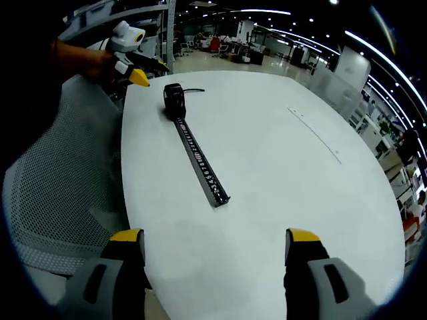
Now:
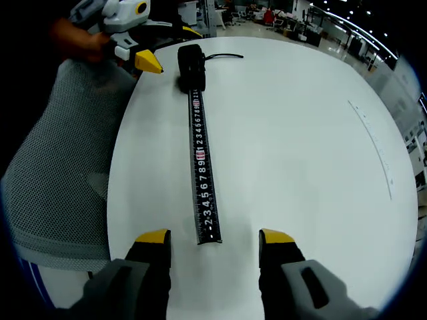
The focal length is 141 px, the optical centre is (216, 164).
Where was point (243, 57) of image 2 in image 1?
[204, 90]
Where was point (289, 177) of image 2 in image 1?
[254, 161]
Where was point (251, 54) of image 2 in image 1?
[209, 87]
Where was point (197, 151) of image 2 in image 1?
[195, 154]
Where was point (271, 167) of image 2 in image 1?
[241, 158]
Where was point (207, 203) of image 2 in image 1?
[211, 181]
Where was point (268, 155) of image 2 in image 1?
[237, 151]
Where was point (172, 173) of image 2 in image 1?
[180, 171]
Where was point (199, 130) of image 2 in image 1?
[191, 143]
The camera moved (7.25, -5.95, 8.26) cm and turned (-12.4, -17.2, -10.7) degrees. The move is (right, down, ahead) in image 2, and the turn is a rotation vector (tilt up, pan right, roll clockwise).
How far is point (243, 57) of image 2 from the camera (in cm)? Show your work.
In image 1: (204, 90)
Lens distortion: too large to triangulate
Estimated depth: about 30.0 cm
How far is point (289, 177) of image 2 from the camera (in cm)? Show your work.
In image 1: (254, 161)
Lens distortion: too large to triangulate
Estimated depth: about 16.9 cm
